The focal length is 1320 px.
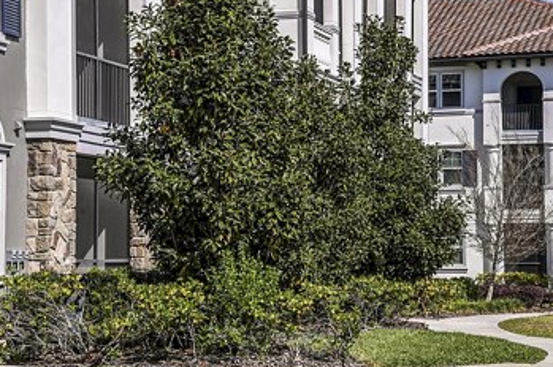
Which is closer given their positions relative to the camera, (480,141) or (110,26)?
(110,26)

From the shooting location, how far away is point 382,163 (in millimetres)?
26758

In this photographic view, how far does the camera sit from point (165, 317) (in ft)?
54.9

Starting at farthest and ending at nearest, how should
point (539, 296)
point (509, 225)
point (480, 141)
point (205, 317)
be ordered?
point (480, 141) → point (509, 225) → point (539, 296) → point (205, 317)

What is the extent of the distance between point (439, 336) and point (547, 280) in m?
25.4

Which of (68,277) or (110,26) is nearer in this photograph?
(68,277)

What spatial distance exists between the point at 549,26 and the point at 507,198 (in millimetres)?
12055

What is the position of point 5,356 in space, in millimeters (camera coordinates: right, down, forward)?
(-3288, 2106, 16024)

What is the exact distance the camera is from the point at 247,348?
1712cm

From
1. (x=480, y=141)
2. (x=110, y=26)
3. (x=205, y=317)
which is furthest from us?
(x=480, y=141)

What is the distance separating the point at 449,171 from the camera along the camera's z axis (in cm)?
5493

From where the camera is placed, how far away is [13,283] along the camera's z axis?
666 inches

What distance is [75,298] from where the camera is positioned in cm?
1718

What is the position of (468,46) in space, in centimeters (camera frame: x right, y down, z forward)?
(798, -571, 5465)

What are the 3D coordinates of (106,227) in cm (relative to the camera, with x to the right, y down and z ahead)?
(-317, 81, 2464)

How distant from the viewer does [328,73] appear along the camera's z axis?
2975 cm

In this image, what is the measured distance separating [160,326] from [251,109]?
11.1 ft

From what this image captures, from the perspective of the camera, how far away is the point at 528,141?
54.3 m

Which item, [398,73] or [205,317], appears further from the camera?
[398,73]

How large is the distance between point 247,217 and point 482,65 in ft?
126

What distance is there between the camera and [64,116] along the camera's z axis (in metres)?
20.4

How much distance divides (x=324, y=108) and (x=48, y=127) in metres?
5.10

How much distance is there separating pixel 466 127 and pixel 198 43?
3780 cm
